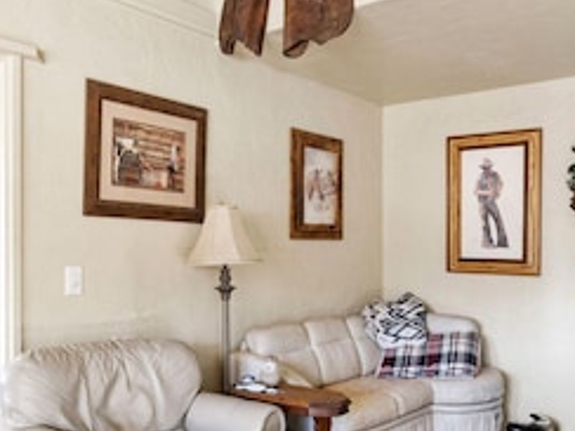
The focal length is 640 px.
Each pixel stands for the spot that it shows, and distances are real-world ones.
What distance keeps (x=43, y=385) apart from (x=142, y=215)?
103 centimetres

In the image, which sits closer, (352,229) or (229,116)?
(229,116)

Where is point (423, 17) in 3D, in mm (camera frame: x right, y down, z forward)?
(642, -938, 3112)

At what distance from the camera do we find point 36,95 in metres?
2.73

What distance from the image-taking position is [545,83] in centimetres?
427

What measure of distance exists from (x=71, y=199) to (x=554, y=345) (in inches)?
124

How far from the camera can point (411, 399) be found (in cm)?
363

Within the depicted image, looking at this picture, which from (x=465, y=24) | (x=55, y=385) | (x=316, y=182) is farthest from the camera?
(x=316, y=182)

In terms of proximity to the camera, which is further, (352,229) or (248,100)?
(352,229)

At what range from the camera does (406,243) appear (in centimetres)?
485

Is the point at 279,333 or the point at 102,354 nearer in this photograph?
the point at 102,354

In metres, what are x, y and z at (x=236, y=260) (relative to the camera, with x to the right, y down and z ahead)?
(-0.25, 0.22, 3.10)

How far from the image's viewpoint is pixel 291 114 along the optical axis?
407cm

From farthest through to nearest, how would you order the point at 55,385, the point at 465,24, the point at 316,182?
1. the point at 316,182
2. the point at 465,24
3. the point at 55,385

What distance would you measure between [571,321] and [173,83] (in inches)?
113

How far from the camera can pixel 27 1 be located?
107 inches

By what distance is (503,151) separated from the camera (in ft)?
14.5

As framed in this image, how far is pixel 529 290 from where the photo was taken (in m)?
4.29

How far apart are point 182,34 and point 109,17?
17.5 inches

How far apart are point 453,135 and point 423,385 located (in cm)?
182

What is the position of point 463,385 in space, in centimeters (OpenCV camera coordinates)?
(105, 102, 383)

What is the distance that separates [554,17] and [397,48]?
803 mm

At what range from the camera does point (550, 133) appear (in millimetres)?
4238
